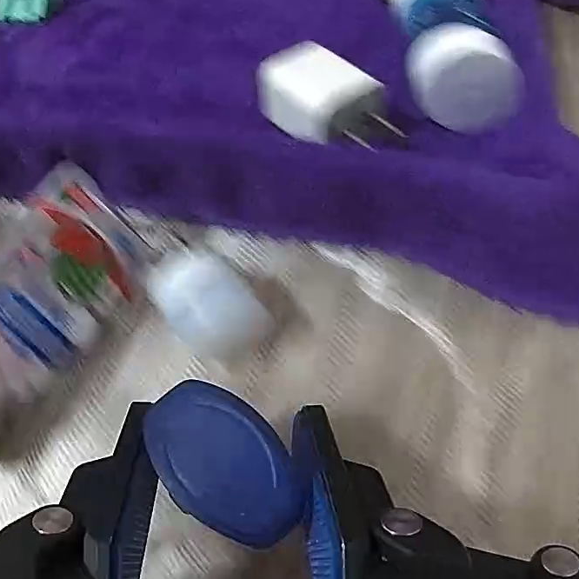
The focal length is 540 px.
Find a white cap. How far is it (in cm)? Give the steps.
Location: (209, 301)
Opposite edges: (173, 330), (245, 275)
Apparent size = √((245 - 173)² + (330 - 275)²) = 91 px
Actual size ≈ 2.3 cm
Depth = focal length · actual size / apparent size = 540 · 2.3 / 91 = 13.6 cm
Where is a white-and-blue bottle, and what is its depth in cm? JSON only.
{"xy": [443, 31], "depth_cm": 15.3}
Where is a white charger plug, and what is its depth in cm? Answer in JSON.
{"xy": [317, 92], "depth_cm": 15.5}
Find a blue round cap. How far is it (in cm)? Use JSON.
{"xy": [223, 475], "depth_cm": 9.0}
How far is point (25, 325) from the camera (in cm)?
12.6
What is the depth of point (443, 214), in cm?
12.5
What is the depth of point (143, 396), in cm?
14.0
